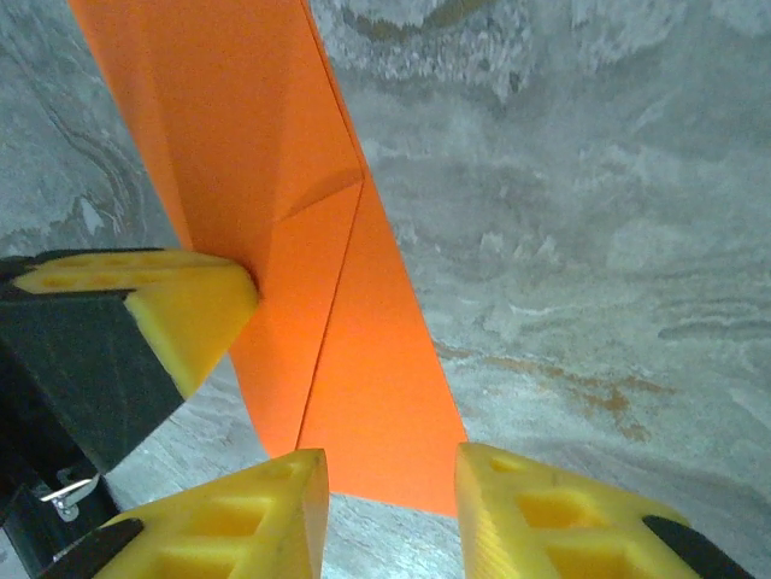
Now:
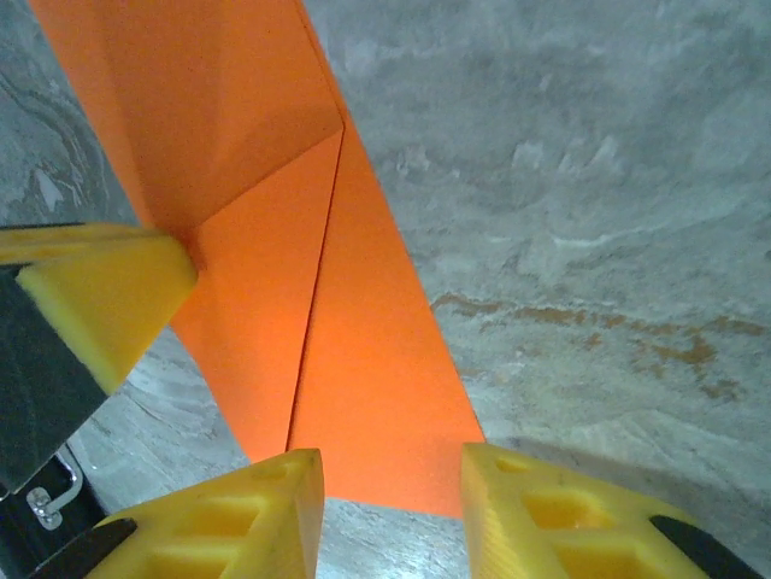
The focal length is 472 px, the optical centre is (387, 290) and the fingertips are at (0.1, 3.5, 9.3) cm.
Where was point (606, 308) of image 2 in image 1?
[550, 362]
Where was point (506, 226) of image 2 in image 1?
[475, 292]
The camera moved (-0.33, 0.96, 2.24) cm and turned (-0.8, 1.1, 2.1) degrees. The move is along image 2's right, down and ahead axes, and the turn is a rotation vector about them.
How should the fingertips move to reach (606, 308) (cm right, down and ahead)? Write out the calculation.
Match in image 1: (550, 362)
Lens distortion: small
Without the rotation = (550, 362) rotated by (0.8, -1.1, -2.1) degrees = (542, 349)
Parallax in x = 542 - 606 = -64 px
Pixels from centre = 542 - 387 = 155 px
Depth = (focal length * move right - pixels from centre * move ahead) / parallax = (472 * (-0.33) - 155 * 2.24) / (-64) = (-155.76 - 347.2) / (-64) = -502.96 / (-64) = 7.9 cm
Right of the camera = (x - centre x) * depth / focal length = (606 - 387) * 7.9 / 472 = 3.7 cm
Down from the camera = (y - centre y) * depth / focal length = (308 - 290) * 7.9 / 472 = 0.3 cm
Offset = (right, down, depth) - fingertips = (3.7, 0.3, 7.9) - (0.1, 3.5, 9.3) = (3.6, -3.2, -1.4) cm
Between the fingers? no
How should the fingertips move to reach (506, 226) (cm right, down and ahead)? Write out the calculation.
Match in image 1: (475, 292)
Lens distortion: small
Without the rotation = (475, 292) rotated by (0.8, -1.1, -2.1) degrees = (466, 282)
Parallax in y = 282 - 226 = 56 px
Pixels from centre = 282 - 290 = -8 px
Depth = (focal length * move down - pixels from centre * move ahead) / parallax = (472 * 0.96 - (-8) * 2.24) / 56 = (453.12 - (-17.92)) / 56 = 471.04 / 56 = 8.4 cm
Right of the camera = (x - centre x) * depth / focal length = (506 - 387) * 8.4 / 472 = 2.1 cm
Down from the camera = (y - centre y) * depth / focal length = (226 - 290) * 8.4 / 472 = -1.1 cm
Offset = (right, down, depth) - fingertips = (2.1, -1.1, 8.4) - (0.1, 3.5, 9.3) = (2.0, -4.6, -0.9) cm
Between the fingers? no
